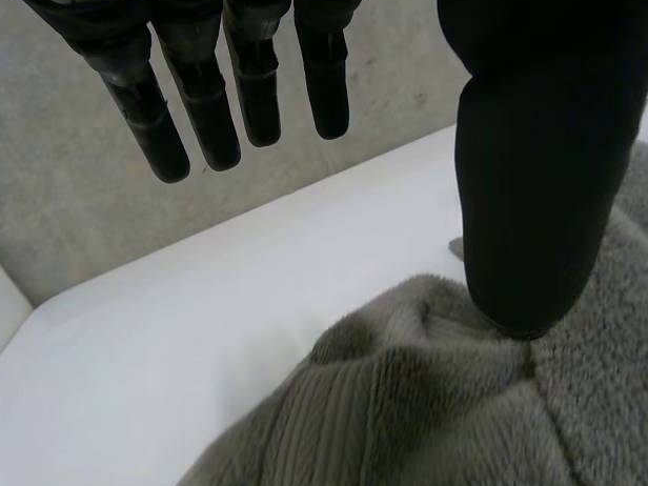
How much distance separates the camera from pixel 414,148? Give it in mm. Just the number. 769
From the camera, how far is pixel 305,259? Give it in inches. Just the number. 19.7
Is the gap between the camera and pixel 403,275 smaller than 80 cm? yes
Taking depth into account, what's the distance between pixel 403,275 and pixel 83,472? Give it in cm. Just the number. 29.8
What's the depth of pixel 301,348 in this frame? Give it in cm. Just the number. 34.4
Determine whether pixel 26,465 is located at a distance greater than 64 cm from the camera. no
